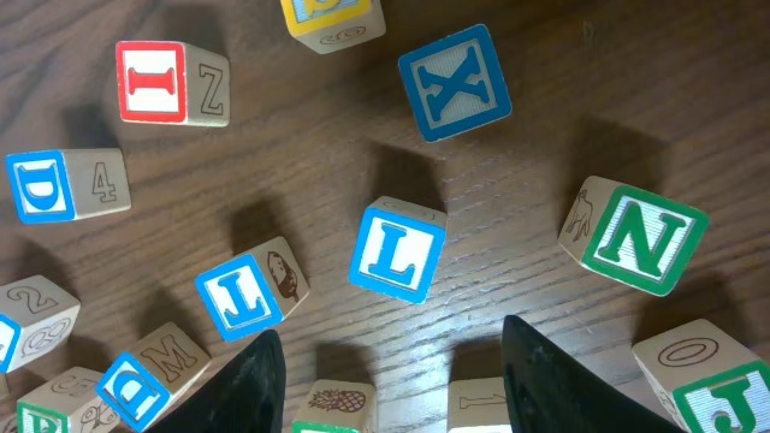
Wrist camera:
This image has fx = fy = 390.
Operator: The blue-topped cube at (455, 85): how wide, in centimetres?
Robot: 3.0
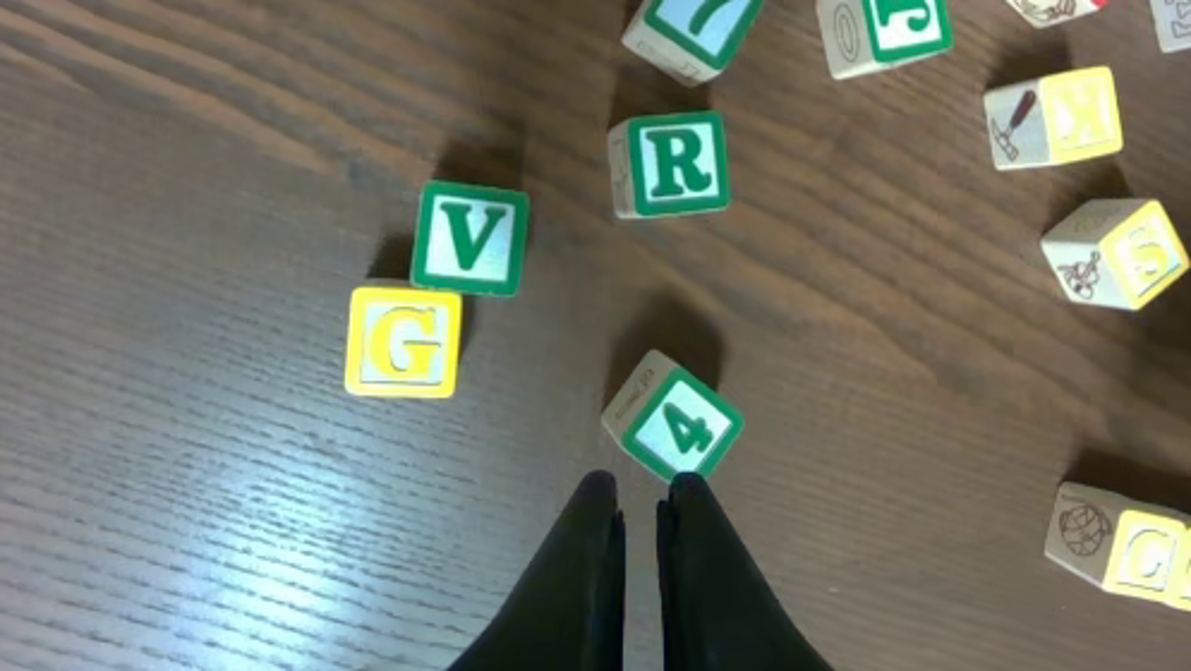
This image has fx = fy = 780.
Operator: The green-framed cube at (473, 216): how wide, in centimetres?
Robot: 2.9
